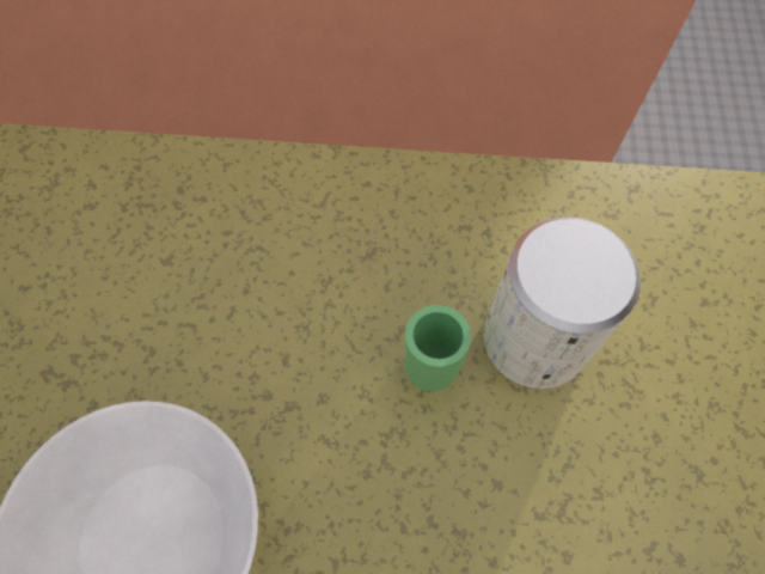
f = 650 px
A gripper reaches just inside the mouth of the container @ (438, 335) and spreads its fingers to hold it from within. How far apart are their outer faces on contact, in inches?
About 1.2 in
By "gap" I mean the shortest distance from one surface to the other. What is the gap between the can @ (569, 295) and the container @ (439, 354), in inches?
About 0.7 in
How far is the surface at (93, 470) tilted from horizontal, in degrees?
About 61°
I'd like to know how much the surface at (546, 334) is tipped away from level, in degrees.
About 90°
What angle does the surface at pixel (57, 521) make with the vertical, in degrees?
About 29°
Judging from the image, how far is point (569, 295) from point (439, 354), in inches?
About 4.9 in
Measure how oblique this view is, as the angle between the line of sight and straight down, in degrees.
About 26°
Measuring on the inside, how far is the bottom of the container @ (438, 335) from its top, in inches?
About 2.1 in
